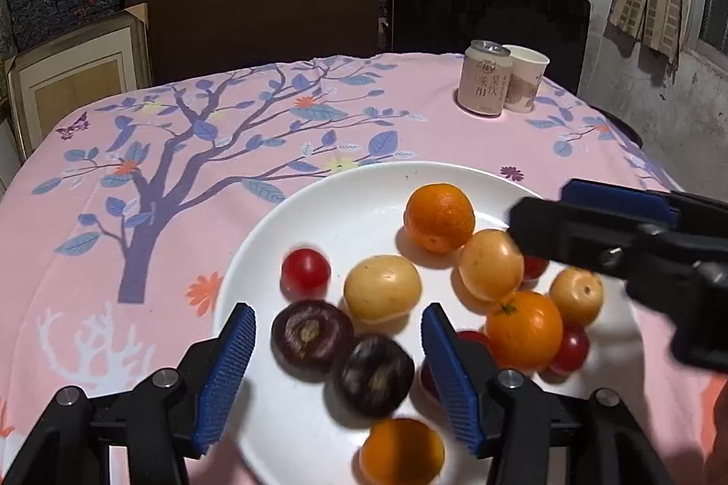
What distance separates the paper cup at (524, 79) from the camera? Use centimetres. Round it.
About 39 cm
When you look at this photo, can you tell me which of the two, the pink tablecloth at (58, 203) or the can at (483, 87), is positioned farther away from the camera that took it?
The can
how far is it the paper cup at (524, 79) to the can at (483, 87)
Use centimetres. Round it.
About 7 cm
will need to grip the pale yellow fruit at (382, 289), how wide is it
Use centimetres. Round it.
About 4 cm
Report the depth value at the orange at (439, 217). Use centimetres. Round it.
About 21 cm
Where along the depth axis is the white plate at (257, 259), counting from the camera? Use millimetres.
About 199 mm
